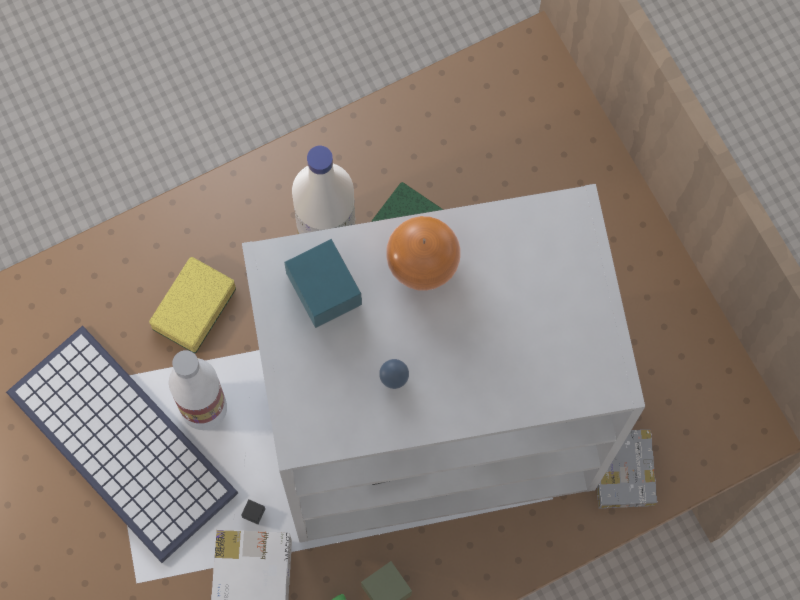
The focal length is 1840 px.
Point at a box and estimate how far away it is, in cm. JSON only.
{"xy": [323, 283], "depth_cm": 188.7}
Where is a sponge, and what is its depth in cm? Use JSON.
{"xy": [193, 305], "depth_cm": 237.6}
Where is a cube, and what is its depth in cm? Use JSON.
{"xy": [386, 584], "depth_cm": 226.8}
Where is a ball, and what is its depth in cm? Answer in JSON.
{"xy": [394, 373], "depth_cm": 187.3}
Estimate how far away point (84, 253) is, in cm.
243.2
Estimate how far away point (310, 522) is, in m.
2.32
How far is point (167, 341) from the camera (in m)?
2.40
